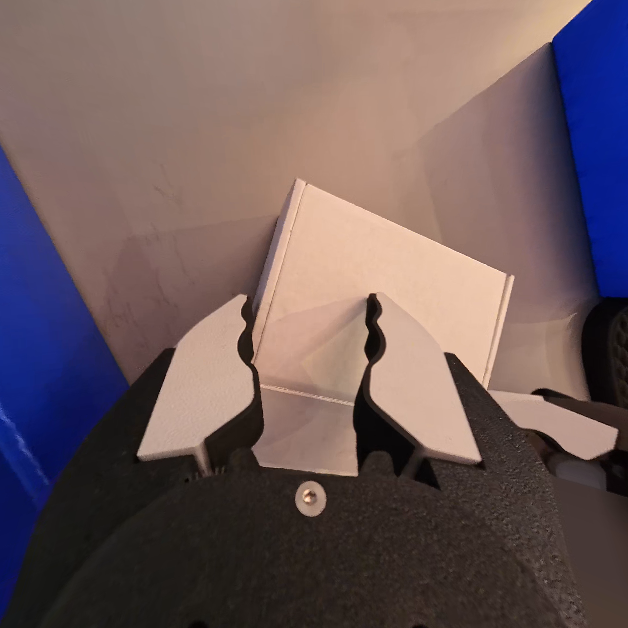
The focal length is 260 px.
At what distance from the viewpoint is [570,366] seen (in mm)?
279

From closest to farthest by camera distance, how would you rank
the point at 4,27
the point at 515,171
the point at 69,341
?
the point at 69,341, the point at 4,27, the point at 515,171

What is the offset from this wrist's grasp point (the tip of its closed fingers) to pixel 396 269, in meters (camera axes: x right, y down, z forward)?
(0.047, -0.016, 0.002)

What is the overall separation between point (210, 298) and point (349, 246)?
0.095 metres

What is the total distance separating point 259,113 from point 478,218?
20.0cm

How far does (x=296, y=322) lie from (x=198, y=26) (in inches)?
7.78

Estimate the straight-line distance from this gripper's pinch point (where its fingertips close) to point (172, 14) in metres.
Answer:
0.194

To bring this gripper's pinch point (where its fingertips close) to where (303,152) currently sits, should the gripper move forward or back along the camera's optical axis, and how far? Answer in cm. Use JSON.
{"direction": "forward", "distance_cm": 4.3}

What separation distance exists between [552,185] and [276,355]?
1.069 feet

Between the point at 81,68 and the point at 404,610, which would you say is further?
the point at 81,68

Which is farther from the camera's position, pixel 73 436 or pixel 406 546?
pixel 73 436

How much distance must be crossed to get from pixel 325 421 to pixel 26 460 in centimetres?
11.0

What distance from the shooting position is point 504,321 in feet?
0.819

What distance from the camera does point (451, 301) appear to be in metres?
0.157

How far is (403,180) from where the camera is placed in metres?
0.213

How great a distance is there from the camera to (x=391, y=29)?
20.6 cm

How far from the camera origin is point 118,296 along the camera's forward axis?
6.11 inches

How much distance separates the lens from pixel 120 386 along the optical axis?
14.5 cm

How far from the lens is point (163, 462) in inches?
2.30

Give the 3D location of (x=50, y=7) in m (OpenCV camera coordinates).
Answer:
(-0.142, -0.166, 0.142)

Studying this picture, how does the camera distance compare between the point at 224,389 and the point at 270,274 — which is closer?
the point at 224,389

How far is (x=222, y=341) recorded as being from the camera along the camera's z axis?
0.094m

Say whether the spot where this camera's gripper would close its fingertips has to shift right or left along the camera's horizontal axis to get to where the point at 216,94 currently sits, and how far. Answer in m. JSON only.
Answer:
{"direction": "left", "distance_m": 0.061}

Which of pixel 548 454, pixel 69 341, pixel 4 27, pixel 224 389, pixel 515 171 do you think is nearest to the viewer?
pixel 224 389

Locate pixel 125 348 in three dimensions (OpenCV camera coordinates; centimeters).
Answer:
(-11.2, 2.1, 15.7)

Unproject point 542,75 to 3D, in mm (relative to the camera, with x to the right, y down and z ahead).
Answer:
(221, -232, 256)

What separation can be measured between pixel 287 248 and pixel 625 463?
24.7 cm
